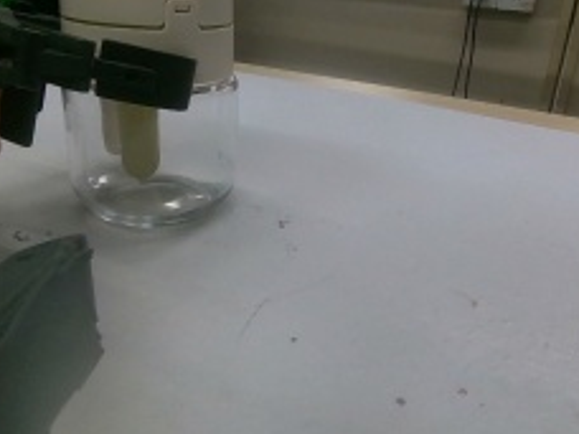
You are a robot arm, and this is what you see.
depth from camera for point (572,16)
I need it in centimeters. 131.7 centimeters
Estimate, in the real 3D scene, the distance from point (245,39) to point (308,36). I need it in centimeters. 21.4 centimeters
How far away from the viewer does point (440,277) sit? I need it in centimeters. 24.0 centimeters
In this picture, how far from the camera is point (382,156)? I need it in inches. 14.1 inches
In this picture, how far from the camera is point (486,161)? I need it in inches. 13.8 inches
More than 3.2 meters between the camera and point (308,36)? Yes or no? No
